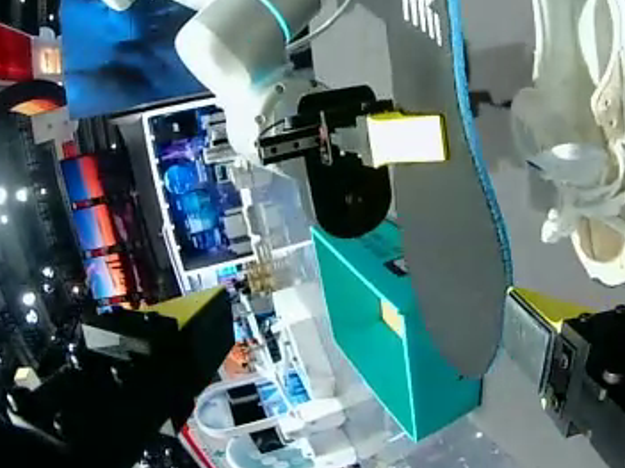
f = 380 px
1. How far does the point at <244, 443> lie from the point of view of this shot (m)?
5.026 metres
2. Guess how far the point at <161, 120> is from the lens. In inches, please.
245.7 inches
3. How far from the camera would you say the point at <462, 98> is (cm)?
13.8 centimetres
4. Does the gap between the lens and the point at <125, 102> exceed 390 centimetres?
no
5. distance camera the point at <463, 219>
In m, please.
0.166 metres
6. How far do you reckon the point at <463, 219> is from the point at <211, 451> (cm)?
620.1 centimetres
